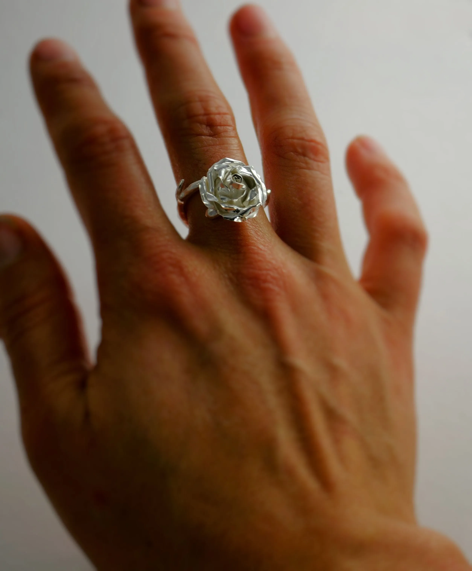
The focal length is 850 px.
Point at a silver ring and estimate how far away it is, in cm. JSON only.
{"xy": [226, 192], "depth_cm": 19.5}
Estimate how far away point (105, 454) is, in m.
0.17
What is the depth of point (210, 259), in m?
0.20
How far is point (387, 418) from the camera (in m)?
0.19
